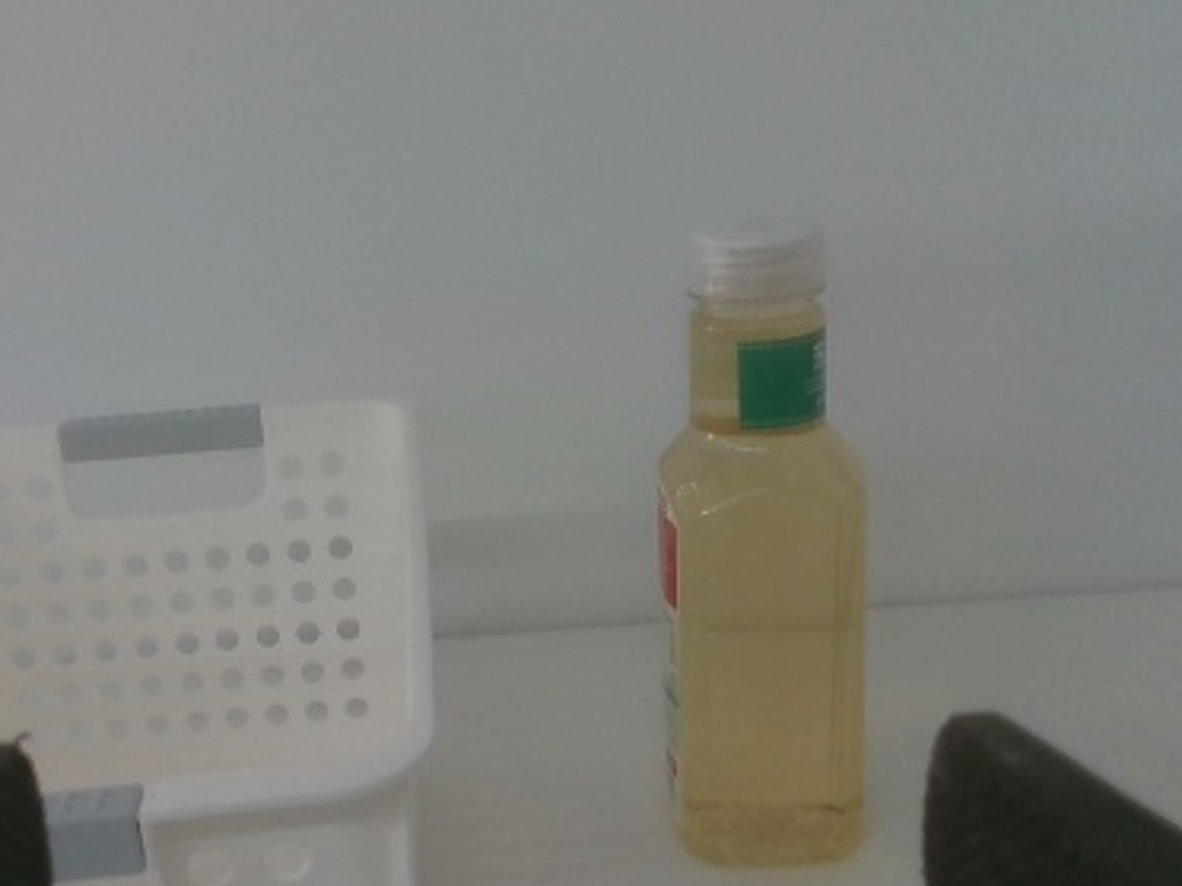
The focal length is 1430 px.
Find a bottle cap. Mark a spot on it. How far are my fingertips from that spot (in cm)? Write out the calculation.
Where the fingertips would meet: pixel (502, 816), depth ≈ 11.9 cm
Bottle cap: pixel (764, 258), depth ≈ 40.1 cm
Ahead = object depth - fingertip depth = 40.1 - 11.9 = 28.2 cm
Right of the fingertips ≈ 8.2 cm
Down from the fingertips ≈ -8.8 cm
Straight-line distance = sqrt(ahead^2 + right^2 + down^2) = sqrt(28.2^2 + 8.2^2 + (-8.8)^2) = 30.7 cm
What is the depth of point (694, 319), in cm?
42.2
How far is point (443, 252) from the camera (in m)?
0.593
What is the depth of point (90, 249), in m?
0.589
